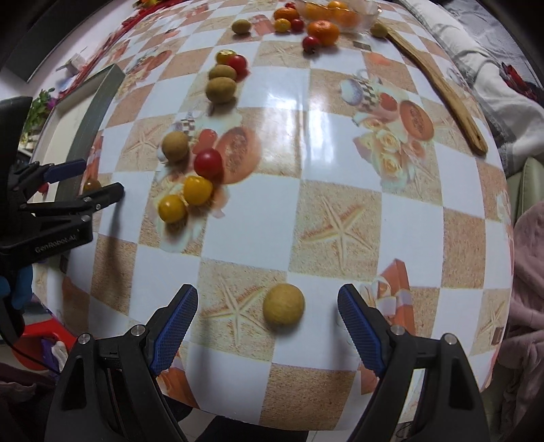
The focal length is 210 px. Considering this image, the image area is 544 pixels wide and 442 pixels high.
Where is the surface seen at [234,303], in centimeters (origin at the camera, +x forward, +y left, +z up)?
(13.9, 2.3, -5.0)

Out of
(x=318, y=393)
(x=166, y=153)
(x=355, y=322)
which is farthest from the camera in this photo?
(x=166, y=153)

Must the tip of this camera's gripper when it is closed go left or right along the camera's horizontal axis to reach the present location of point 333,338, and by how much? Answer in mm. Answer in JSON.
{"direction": "right", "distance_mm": 44}

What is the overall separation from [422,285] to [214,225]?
0.165m

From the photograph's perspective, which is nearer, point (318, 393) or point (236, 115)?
point (318, 393)

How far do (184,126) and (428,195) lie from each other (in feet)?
0.735

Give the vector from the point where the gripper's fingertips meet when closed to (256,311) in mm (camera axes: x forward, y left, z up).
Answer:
(7, 8, -18)

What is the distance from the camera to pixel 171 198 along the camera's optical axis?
0.455ft

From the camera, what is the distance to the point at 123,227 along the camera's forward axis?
0.160 meters

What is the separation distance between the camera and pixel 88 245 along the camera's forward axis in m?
0.164

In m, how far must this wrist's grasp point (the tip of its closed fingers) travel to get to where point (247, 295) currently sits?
0.019

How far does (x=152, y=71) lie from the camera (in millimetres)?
198

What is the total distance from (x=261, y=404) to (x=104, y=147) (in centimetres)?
31.1

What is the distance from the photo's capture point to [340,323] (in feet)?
0.417

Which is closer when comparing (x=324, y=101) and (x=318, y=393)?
(x=318, y=393)

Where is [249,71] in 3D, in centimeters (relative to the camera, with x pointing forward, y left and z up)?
(17.2, 1.8, 17.0)

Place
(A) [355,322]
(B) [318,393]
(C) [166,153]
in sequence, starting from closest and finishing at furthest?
(A) [355,322], (B) [318,393], (C) [166,153]

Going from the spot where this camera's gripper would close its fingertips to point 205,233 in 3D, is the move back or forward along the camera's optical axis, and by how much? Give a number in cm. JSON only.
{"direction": "forward", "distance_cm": 2.0}

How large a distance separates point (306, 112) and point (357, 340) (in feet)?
0.559

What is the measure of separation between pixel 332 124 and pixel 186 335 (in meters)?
0.204

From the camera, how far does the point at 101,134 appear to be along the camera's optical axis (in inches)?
7.47

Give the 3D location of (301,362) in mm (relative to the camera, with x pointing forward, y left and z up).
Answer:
(124, -24, -91)

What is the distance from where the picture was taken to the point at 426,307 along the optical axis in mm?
119

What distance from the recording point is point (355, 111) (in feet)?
0.495

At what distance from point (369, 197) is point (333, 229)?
0.038 m

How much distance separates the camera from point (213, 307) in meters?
0.140

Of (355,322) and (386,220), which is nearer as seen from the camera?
(355,322)
